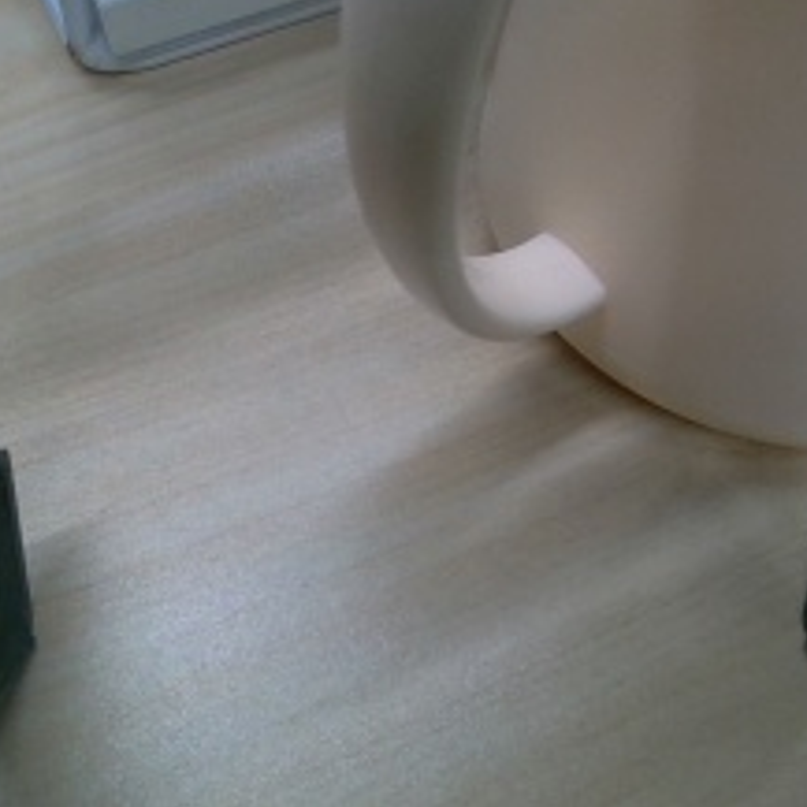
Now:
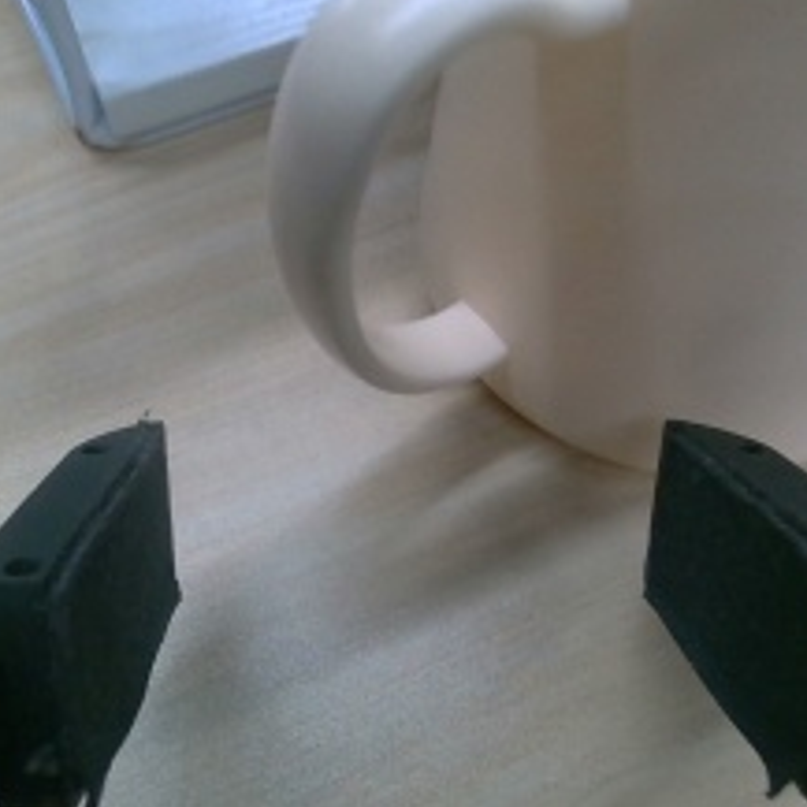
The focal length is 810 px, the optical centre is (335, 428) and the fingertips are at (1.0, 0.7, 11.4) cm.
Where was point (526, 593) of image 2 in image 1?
[621, 592]
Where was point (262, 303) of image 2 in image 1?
[290, 247]
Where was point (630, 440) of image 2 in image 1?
[758, 419]
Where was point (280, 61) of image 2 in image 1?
out of view
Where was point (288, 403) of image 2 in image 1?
[322, 363]
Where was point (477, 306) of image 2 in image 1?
[569, 238]
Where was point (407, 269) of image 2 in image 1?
[472, 204]
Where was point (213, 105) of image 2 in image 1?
[235, 20]
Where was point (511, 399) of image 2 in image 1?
[599, 359]
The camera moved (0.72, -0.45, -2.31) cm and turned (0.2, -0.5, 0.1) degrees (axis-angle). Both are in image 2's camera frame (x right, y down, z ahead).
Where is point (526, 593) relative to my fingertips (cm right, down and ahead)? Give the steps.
Match in image 1: (621, 592)
Lens distortion: small
With the camera's turn undone = (621, 592) rotated by (-0.2, 0.5, -0.1) degrees = (629, 595)
Parallax in x = 629 − 526 = 103 px
Pixels from centre = 629 − 335 = 294 px
Depth = (focal length × move right − pixels from centre × move ahead) / parallax = (810 × 0.72 − 294 × (-2.31)) / 103 = (583.2 − (-679.14)) / 103 = 1262.34 / 103 = 12.3 cm
Right of the camera = (x − centre x) × depth / focal length = (526 − 335) × 12.3 / 810 = 2.9 cm
Down from the camera = (y − centre y) × depth / focal length = (593 − 428) × 12.3 / 810 = 2.5 cm
Offset = (right, down, depth) − fingertips = (2.9, 2.5, 12.3) − (1.0, 0.7, 11.4) = (1.9, 1.8, 0.9) cm
Would the fingertips close on that exact spot? no
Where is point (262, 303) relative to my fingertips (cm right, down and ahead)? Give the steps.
Match in image 1: (290, 247)
Lens distortion: small
With the camera's turn undone = (290, 247) rotated by (-0.2, 0.5, -0.1) degrees = (297, 250)
Parallax in y = 250 − 303 = -53 px
Pixels from centre = 250 − 428 = -178 px
Depth = (focal length × move down − pixels from centre × move ahead) / parallax = (810 × (-0.45) − (-178) × (-2.31)) / (-53) = (-364.5 − 411.18) / (-53) = -775.68 / (-53) = 14.6 cm
Right of the camera = (x − centre x) × depth / focal length = (262 − 335) × 14.6 / 810 = -1.3 cm
Down from the camera = (y − centre y) × depth / focal length = (303 − 428) × 14.6 / 810 = -2.3 cm
Offset = (right, down, depth) − fingertips = (-1.3, -2.3, 14.6) − (1.0, 0.7, 11.4) = (-2.3, -3.0, 3.2) cm
Would the fingertips close on that exact spot? no
